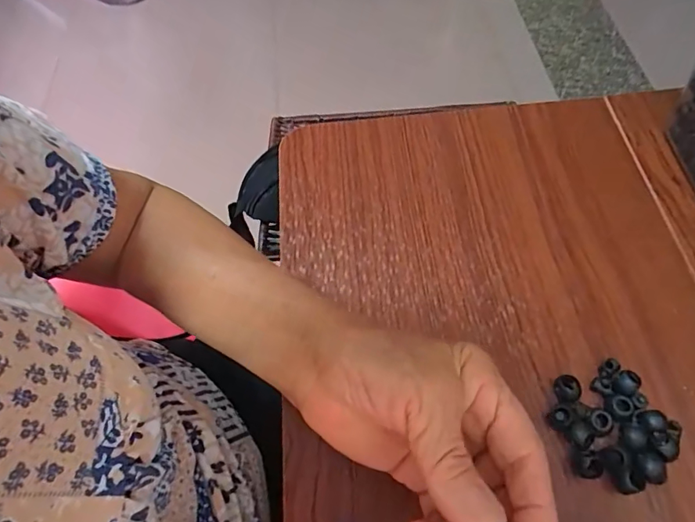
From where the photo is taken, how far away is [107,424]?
0.208 metres

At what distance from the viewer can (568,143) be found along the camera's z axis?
0.366m

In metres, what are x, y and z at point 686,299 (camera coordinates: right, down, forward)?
(0.231, 0.026, 0.291)

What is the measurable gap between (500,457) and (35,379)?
0.616 feet

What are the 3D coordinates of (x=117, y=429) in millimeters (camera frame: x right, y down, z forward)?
(-102, 75, 212)

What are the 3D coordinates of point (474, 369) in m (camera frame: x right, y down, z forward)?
(0.056, 0.048, 0.196)

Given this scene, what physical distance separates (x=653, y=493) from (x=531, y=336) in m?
0.108

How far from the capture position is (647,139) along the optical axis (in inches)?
14.42

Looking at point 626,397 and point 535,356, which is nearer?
point 626,397

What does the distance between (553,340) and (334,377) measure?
0.168 metres

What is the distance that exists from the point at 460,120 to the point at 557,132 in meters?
0.083

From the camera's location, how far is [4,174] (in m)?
0.210

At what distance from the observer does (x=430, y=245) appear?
12.98 inches

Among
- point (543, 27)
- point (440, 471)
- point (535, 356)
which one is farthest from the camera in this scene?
point (543, 27)

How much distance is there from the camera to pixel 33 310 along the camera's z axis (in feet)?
0.678

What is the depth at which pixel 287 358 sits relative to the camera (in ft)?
0.723

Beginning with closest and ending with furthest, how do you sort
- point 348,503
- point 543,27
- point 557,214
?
point 348,503 → point 557,214 → point 543,27

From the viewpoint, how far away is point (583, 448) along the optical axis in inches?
9.66

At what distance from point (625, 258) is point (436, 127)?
18.5 centimetres

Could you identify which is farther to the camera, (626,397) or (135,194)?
(135,194)

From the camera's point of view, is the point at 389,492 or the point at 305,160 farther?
the point at 305,160

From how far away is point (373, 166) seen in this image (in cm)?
36.8

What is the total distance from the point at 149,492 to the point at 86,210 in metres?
0.152
